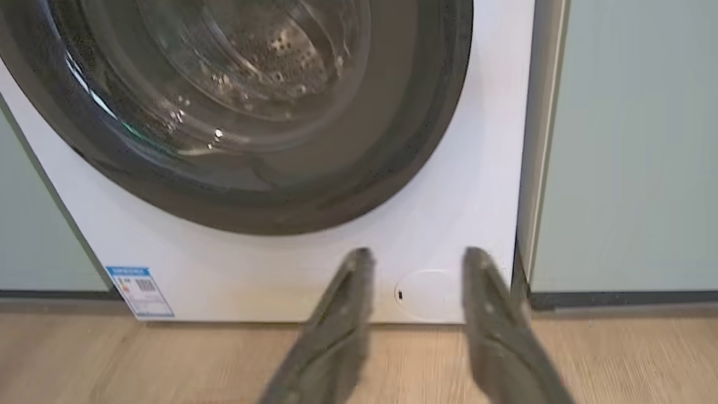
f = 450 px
<question>How far does the camera sit from the surface at column 45, row 301?
A. 934 millimetres B. 1963 millimetres C. 1354 millimetres D. 2845 millimetres</question>
<answer>A</answer>
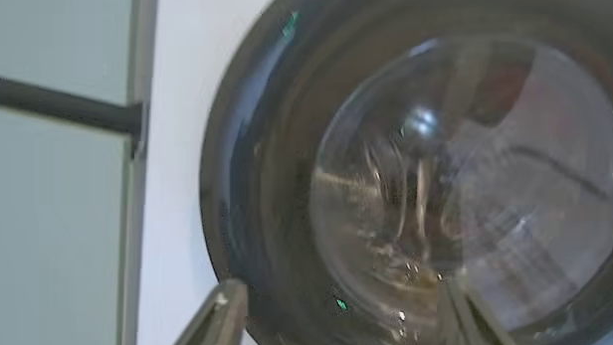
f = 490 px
<question>How far does the camera sit from the surface at column 306, row 135?
A. 94 millimetres B. 44 millimetres C. 204 millimetres D. 442 millimetres</question>
<answer>D</answer>
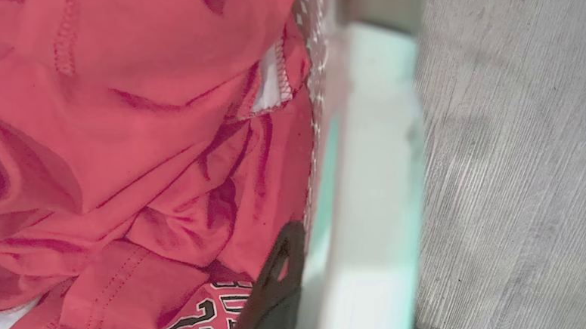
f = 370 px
<question>How far does the camera sit from the surface at column 66, row 246?
A. 183 millimetres B. 86 millimetres</question>
<answer>A</answer>
